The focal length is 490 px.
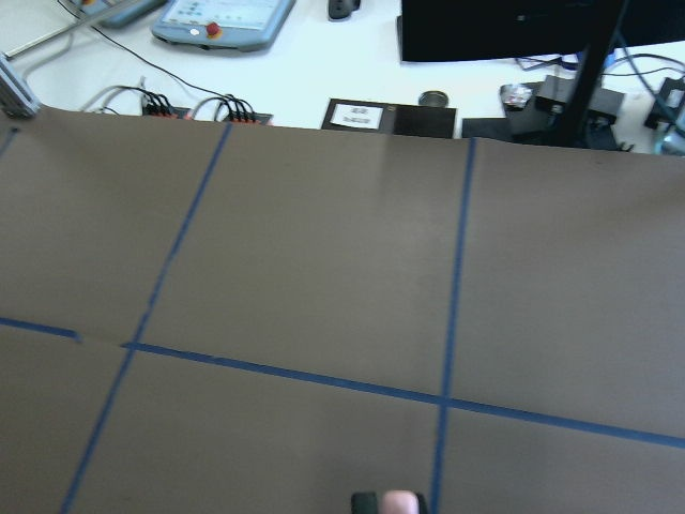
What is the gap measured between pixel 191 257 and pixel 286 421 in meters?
0.281

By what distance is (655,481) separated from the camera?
496 millimetres

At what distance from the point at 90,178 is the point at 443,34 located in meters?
0.606

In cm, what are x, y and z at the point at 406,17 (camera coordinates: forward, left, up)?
(68.0, -8.6, 32.7)

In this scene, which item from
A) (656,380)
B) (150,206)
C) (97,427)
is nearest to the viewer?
(656,380)

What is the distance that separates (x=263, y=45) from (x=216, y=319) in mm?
768

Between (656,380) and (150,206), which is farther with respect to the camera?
(150,206)

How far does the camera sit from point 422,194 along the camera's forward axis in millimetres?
713

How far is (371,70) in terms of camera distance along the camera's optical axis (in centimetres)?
107.0

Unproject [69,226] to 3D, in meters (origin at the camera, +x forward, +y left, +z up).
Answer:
(0.781, 0.434, 0.046)

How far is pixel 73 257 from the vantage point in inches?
29.47

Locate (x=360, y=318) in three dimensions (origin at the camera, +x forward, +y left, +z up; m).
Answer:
(0.631, -0.021, -0.081)

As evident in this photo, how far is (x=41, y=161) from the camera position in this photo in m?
0.866

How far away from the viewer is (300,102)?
41.35 inches

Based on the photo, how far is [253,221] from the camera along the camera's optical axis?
0.733 metres

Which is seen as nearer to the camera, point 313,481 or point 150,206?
point 313,481

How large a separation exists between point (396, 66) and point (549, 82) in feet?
1.117

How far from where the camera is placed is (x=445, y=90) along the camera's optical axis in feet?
3.283

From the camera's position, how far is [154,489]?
561 mm

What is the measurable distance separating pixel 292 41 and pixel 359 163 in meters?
0.564

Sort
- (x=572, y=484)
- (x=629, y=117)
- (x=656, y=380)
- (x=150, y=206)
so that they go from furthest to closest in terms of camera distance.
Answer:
1. (x=629, y=117)
2. (x=150, y=206)
3. (x=656, y=380)
4. (x=572, y=484)

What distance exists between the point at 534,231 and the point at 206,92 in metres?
0.796

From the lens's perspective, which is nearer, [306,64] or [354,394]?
[354,394]
